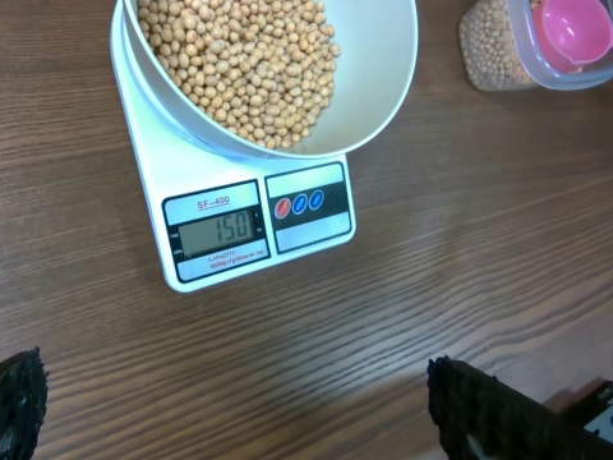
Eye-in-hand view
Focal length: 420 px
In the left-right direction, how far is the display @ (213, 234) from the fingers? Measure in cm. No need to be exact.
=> The lateral move that lines the hand up with the display @ (213, 234) is 2 cm to the left.
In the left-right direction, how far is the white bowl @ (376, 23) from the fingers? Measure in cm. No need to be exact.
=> The lateral move that lines the hand up with the white bowl @ (376, 23) is 8 cm to the right.
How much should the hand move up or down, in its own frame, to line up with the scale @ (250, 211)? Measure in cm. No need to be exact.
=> For the arm to point straight at the scale @ (250, 211), its up/down shift in the gripper's own frame is 4 cm down.
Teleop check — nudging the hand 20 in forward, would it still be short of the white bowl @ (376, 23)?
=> no
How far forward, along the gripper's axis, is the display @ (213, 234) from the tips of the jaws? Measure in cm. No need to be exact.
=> Moving straight along its axis, the tool tip reaches the level of the display @ (213, 234) after 17 cm.
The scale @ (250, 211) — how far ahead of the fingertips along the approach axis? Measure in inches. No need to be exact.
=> Along the tool axis, the scale @ (250, 211) sits beyond the tool tip by 7 in.
